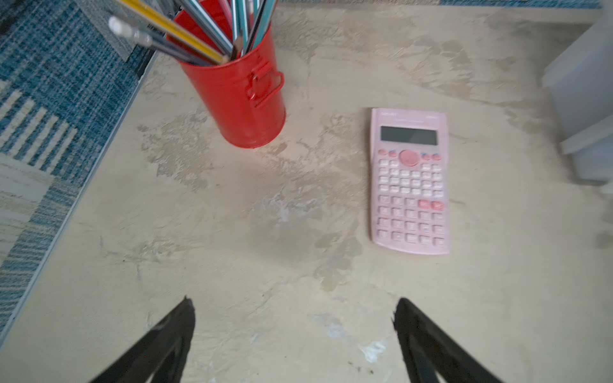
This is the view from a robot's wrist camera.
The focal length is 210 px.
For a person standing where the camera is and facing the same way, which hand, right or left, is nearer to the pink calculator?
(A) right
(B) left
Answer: A
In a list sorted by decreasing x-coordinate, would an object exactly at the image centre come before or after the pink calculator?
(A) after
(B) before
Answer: A
